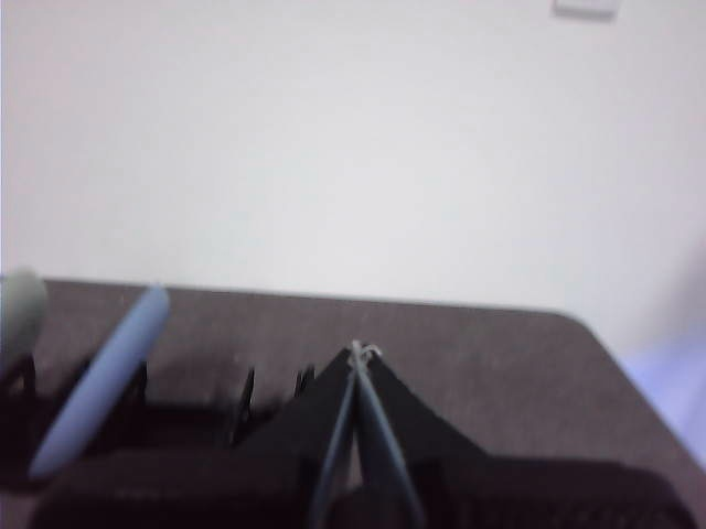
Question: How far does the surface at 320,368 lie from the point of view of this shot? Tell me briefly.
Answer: About 65.6cm from the camera.

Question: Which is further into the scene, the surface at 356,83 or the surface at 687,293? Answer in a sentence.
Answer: The farther one is the surface at 687,293.

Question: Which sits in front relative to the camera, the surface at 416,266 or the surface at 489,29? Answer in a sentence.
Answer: I'd say the surface at 489,29.

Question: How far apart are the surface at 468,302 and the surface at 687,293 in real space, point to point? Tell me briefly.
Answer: Somewhere around 36.8cm.

